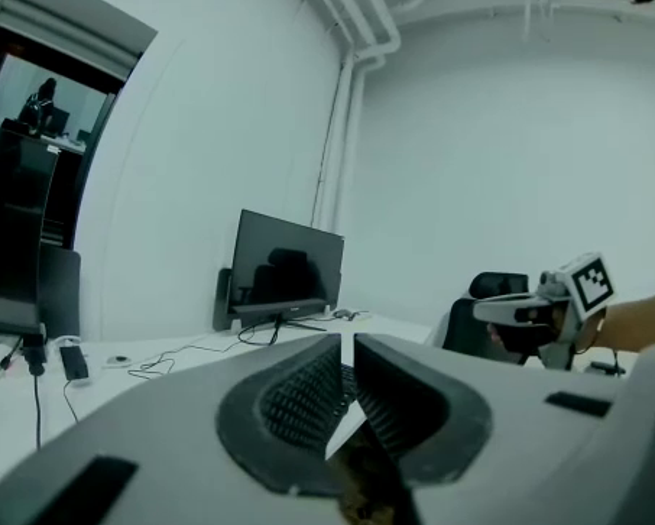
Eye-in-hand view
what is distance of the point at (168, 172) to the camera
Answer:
~63.5 cm
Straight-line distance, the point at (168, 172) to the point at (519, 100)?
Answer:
~202.6 cm
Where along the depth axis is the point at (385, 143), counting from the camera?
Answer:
~140.7 cm
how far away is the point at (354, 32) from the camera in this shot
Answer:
~114.2 cm
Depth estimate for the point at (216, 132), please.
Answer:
~73.7 cm
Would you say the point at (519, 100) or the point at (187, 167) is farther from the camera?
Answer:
the point at (519, 100)
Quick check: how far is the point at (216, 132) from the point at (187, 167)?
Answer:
~19.5 cm
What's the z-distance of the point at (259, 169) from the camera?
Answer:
~95.0 cm
